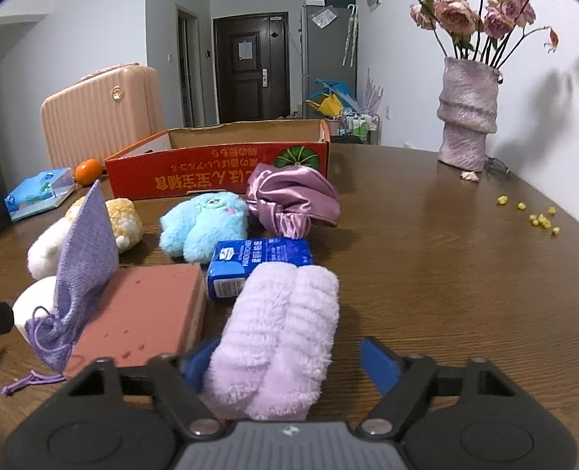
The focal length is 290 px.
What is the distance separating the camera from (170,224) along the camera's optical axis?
0.260 metres

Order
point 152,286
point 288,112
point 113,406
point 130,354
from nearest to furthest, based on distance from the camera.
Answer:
point 113,406, point 130,354, point 152,286, point 288,112

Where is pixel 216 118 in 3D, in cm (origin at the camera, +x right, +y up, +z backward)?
(-119.0, 193.3, -446.8)

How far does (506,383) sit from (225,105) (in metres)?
5.115

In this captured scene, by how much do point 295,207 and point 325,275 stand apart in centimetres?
9.8

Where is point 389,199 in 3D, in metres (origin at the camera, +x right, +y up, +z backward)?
(0.132, 0.049, -0.376)

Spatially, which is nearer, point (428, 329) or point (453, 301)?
point (428, 329)

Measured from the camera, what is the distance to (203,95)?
3.810 m

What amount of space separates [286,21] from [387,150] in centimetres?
455.1

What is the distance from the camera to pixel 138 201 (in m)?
0.402

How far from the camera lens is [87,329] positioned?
141 mm

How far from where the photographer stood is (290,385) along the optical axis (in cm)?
11.1

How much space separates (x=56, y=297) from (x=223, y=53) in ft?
16.595

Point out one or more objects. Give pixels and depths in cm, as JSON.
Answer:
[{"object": "fluffy lilac cloth", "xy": [279, 334], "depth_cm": 12.7}, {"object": "blue tissue pack", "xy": [231, 270], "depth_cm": 19.8}, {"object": "pink sponge block", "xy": [145, 314], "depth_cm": 15.5}]

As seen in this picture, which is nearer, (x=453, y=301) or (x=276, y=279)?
(x=276, y=279)

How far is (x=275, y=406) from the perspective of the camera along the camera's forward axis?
0.350 ft

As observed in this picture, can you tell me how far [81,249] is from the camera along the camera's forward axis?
15.7cm

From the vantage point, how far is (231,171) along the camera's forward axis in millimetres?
375
